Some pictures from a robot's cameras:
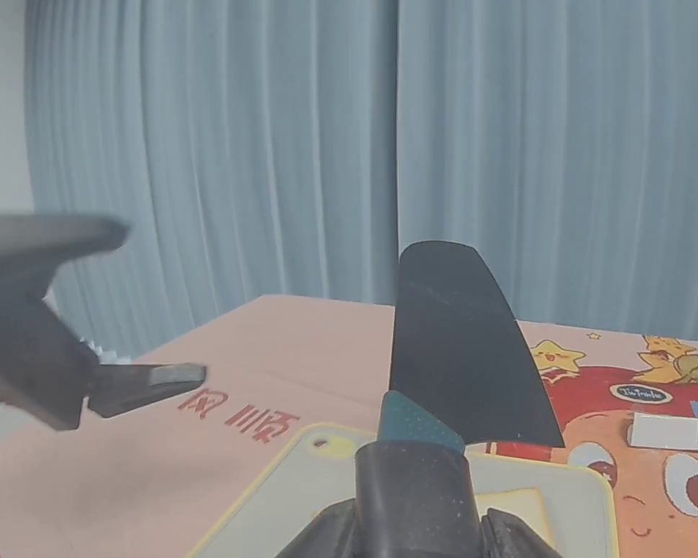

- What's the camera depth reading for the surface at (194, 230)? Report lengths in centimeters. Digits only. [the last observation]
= 156.3
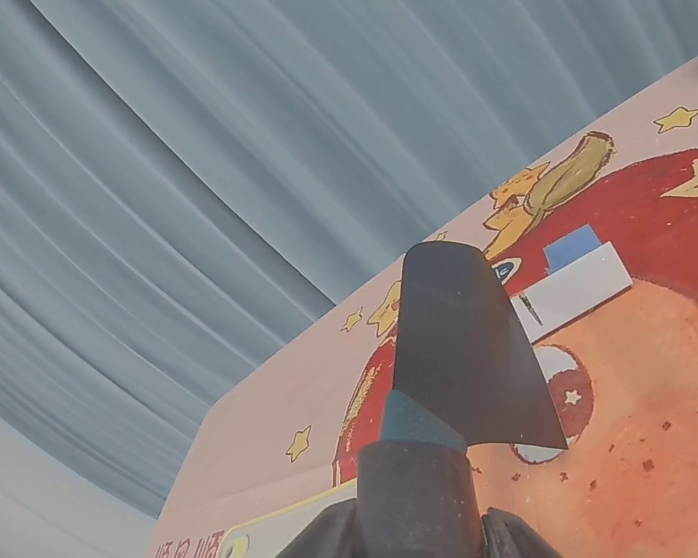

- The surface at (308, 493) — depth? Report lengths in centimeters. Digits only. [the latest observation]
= 26.1
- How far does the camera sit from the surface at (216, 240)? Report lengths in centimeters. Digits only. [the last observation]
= 107.7
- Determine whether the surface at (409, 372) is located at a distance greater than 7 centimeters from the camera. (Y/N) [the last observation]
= Y
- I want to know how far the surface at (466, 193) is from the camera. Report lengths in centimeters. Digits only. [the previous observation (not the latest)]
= 96.1
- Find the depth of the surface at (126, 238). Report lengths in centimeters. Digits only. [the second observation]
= 116.5
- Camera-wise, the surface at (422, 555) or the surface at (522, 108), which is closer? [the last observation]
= surface at (422, 555)
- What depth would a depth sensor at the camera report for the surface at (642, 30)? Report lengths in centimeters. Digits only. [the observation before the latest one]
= 62.2
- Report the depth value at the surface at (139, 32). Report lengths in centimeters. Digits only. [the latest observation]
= 85.2
